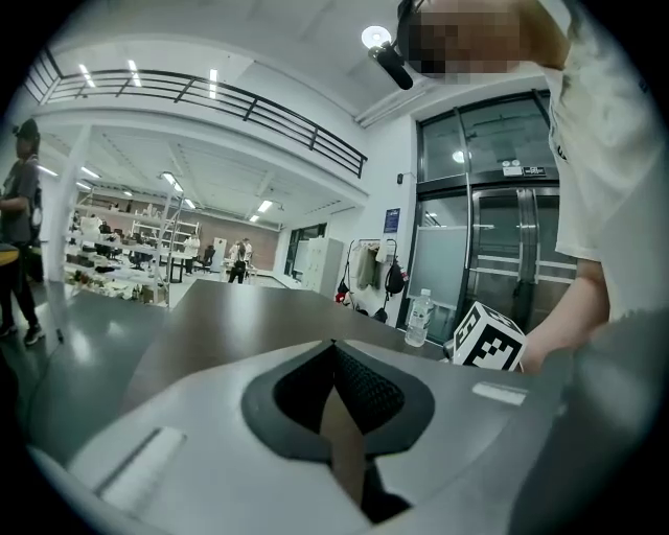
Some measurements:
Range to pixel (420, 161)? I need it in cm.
~263.7 centimeters
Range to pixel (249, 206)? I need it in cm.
~481.8 centimeters
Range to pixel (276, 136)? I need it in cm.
~196.2 centimeters
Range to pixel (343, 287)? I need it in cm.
~296.6 centimeters
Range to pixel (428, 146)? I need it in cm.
~259.7 centimeters
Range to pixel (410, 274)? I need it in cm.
~261.4 centimeters
